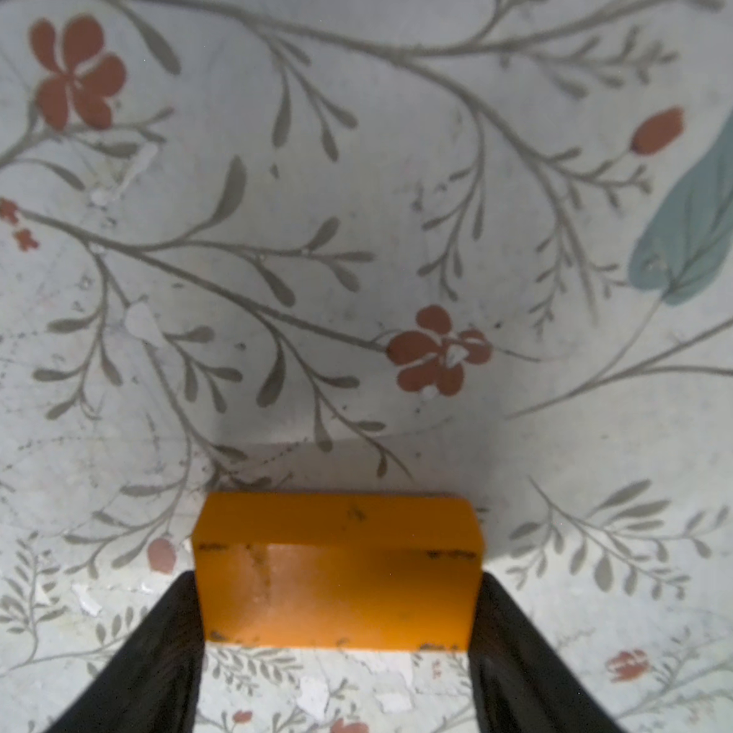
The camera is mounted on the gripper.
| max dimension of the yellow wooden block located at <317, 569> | 0.057 m. |
